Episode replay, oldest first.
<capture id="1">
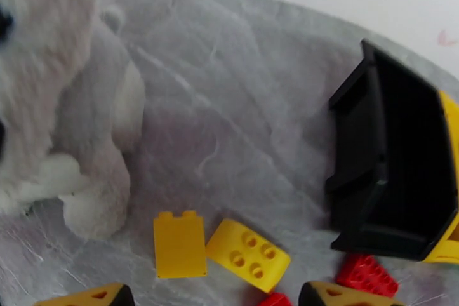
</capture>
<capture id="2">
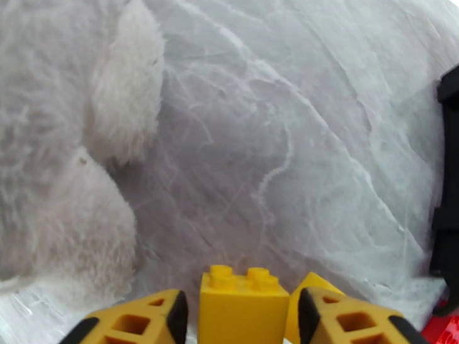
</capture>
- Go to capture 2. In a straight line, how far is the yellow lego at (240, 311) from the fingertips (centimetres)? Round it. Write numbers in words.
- Two centimetres.
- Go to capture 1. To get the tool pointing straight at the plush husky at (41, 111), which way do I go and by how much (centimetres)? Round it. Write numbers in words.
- Left by five centimetres / up by seven centimetres.
